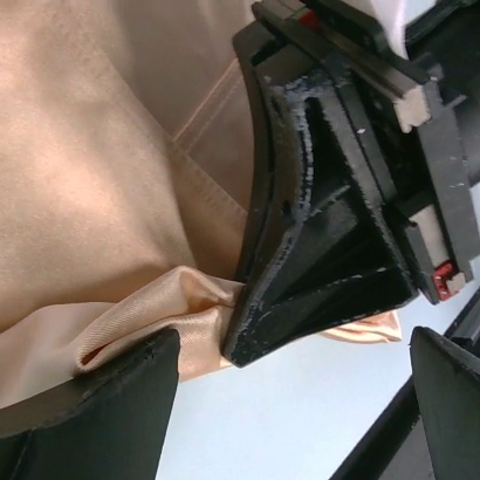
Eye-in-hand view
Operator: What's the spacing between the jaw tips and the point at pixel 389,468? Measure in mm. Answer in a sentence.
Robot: It measures 233 mm.
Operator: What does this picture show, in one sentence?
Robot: A worn black robotic gripper is touching a shiny tan piece of fabric on a pale surface, with dark gripper parts at the photo's lower edges.
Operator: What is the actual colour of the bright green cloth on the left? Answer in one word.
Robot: Tan
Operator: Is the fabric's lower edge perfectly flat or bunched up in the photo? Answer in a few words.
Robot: Bunched up in folds
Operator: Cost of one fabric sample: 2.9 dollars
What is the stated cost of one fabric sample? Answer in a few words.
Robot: 2.9 dollars
